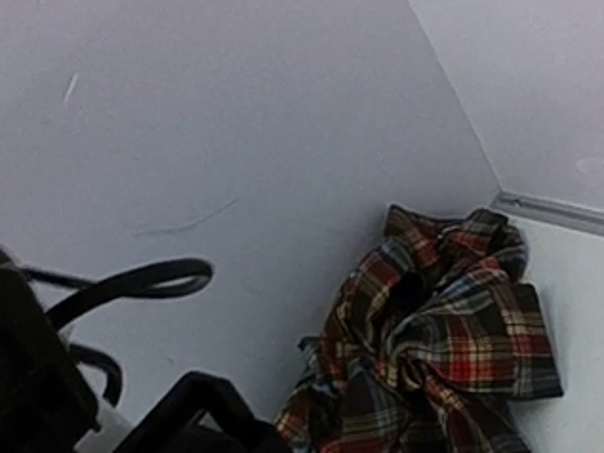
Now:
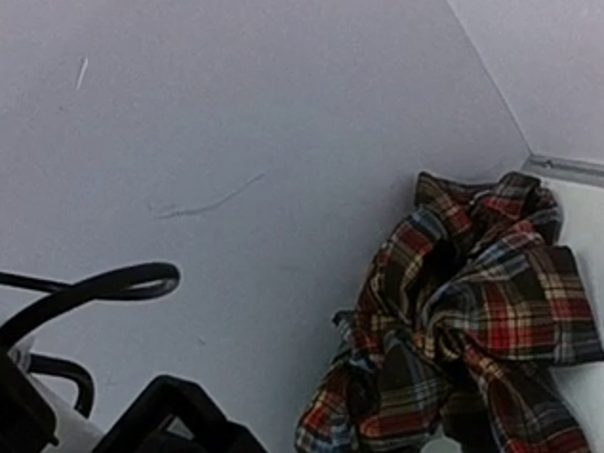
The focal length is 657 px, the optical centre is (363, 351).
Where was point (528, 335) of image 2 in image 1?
[489, 369]
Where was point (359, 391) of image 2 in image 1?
[321, 415]
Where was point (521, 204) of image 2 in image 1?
[487, 241]
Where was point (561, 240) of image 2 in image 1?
[525, 278]
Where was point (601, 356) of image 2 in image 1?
[558, 393]
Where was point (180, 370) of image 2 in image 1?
[147, 386]
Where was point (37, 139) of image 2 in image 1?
[22, 151]
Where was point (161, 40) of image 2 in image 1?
[148, 61]
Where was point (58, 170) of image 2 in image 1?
[40, 182]
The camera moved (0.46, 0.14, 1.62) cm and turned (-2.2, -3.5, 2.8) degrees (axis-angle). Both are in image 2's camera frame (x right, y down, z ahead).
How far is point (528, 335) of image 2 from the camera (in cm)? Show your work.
Same point in image 1: (489, 369)
Lens distortion: small
With the camera's turn undone = (489, 369) rotated by (2.2, 3.5, -2.8) degrees = (531, 337)
Shift in x = 531 − 528 = 3 px, too small to triangulate
Depth ≈ 58.6 cm
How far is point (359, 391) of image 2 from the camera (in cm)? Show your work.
Same point in image 1: (321, 415)
Lens distortion: small
With the camera's turn undone = (321, 415) rotated by (2.2, 3.5, -2.8) degrees = (364, 391)
Shift in x = 364 − 359 = 5 px, too small to triangulate
Depth ≈ 65.7 cm
